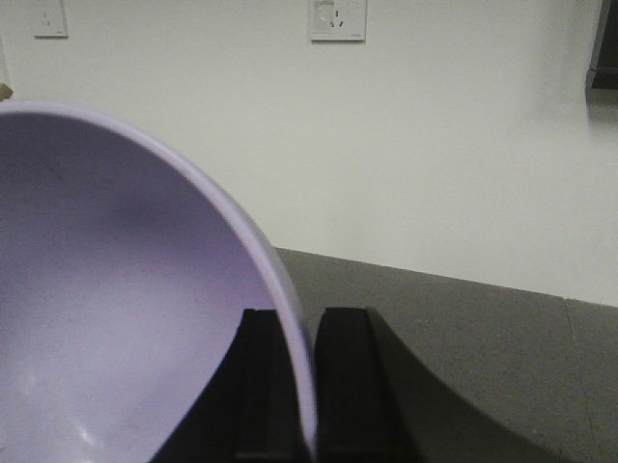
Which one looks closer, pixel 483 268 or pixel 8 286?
pixel 8 286

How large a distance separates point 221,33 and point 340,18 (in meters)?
0.21

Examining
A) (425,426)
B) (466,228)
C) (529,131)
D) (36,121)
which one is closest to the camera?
(425,426)

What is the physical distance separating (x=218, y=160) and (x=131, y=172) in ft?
2.53

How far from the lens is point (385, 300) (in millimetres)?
717

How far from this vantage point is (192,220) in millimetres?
137

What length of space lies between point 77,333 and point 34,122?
0.248 feet

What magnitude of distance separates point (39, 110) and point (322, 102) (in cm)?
69.6

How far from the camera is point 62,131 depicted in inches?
4.54

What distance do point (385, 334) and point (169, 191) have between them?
2.79 inches

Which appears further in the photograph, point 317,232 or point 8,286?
point 317,232

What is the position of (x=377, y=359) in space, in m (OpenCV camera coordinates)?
(0.013, 0.027, 0.092)

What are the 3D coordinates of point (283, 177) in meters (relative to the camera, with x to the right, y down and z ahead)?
(-0.046, -0.070, 0.847)

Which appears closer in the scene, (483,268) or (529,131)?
(529,131)

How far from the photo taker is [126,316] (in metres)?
0.15

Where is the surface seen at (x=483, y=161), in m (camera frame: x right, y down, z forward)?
(0.258, -0.083, 0.714)

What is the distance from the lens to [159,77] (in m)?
0.88

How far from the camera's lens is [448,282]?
2.530 feet

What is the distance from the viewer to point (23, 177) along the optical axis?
13.2 cm

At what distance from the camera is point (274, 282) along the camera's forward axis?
9.0cm

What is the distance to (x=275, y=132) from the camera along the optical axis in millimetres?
826

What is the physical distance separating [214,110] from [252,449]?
835 mm

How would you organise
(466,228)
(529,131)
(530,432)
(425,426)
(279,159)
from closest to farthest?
(425,426)
(530,432)
(529,131)
(466,228)
(279,159)
